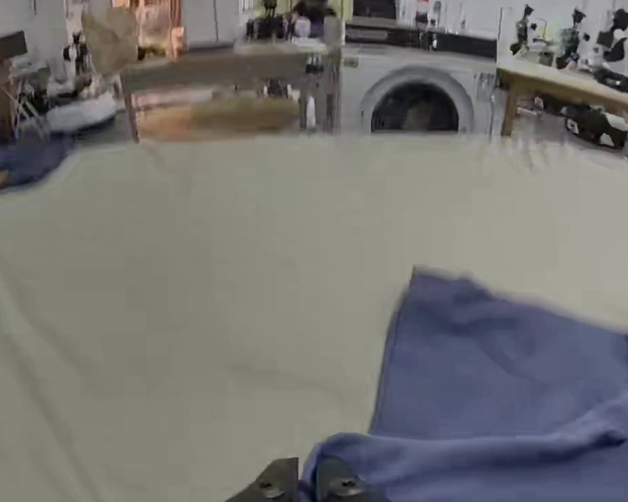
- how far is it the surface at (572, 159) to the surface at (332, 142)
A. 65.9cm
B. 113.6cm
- A
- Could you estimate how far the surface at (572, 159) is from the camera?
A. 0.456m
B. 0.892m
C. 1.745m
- B
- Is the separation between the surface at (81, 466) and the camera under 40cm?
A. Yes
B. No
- A
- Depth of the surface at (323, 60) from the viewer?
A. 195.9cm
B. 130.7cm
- B
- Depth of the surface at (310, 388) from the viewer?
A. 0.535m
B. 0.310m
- B
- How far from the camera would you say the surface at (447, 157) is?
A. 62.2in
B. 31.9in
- B
